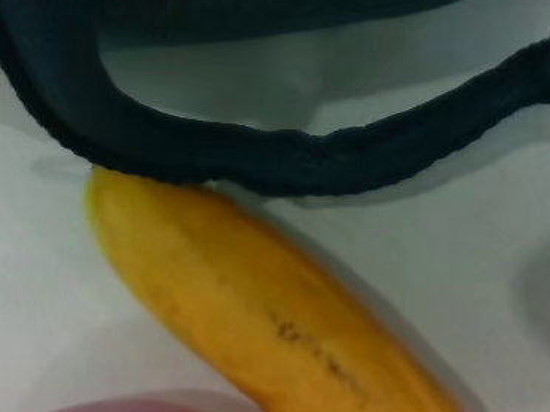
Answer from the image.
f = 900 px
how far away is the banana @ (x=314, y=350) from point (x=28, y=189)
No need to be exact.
9 centimetres.

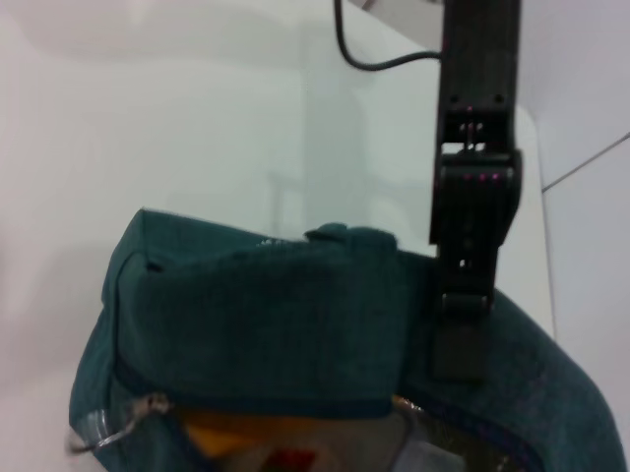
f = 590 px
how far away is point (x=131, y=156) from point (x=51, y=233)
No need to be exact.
8 centimetres.

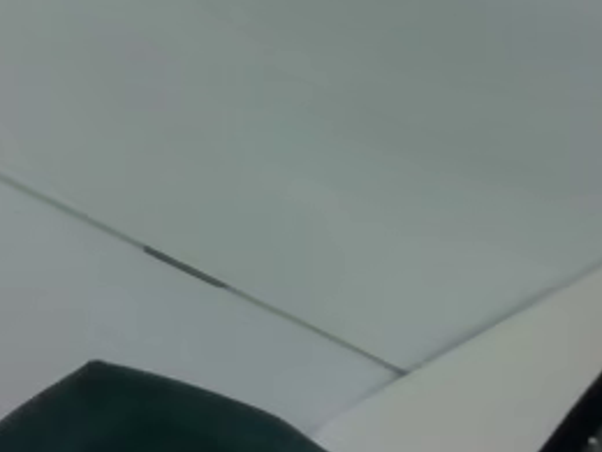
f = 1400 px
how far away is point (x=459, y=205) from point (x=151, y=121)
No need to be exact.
12 centimetres.

